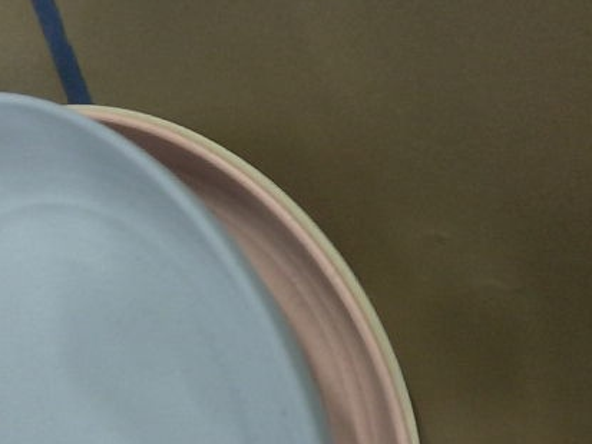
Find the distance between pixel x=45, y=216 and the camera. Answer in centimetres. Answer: 20.8 cm.
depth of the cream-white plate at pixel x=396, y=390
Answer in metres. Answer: 0.189 m.
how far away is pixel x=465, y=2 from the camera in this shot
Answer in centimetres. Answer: 19.0 cm.
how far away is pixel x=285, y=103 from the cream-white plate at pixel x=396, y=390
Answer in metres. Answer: 0.095 m.
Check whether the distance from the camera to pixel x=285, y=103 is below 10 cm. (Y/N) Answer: N.
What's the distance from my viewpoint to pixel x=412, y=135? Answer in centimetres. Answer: 20.0 cm.
